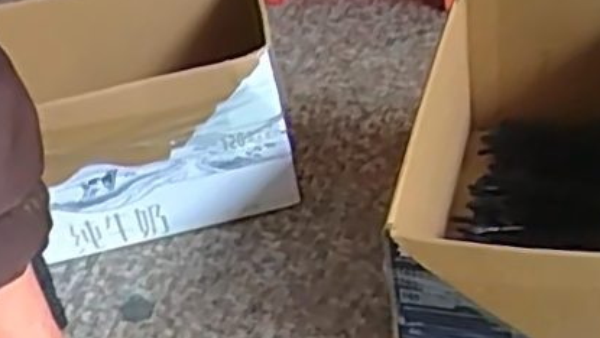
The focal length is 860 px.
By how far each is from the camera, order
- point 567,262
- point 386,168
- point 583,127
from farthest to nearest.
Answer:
point 386,168
point 583,127
point 567,262

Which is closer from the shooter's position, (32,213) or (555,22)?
(32,213)

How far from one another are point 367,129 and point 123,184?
219mm

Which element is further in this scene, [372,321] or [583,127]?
[583,127]

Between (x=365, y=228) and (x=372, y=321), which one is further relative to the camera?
(x=365, y=228)

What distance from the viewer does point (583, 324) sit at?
429mm

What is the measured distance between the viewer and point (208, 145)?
63.2 centimetres

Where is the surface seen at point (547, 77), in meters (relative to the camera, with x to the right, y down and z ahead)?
(0.187, -0.070, 0.637)

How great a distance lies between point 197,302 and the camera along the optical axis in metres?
0.62

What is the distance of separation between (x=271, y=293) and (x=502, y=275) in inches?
9.05

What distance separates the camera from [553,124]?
0.65m

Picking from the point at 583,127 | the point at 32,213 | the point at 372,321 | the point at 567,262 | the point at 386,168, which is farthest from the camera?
the point at 386,168

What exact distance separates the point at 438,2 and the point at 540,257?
0.55 m

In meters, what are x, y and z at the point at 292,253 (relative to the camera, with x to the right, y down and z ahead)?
(-0.005, 0.063, 0.640)

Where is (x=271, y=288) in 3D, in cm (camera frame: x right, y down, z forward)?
(-2.0, 8.5, 61.4)

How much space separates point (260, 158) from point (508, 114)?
0.20m

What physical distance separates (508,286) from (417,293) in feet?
0.18

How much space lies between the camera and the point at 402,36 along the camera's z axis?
2.775 ft

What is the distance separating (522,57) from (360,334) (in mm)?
244

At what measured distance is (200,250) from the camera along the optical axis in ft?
2.16

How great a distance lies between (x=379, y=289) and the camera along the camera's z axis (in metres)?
0.59

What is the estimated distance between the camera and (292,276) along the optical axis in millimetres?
619

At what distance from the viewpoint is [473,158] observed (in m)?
0.68
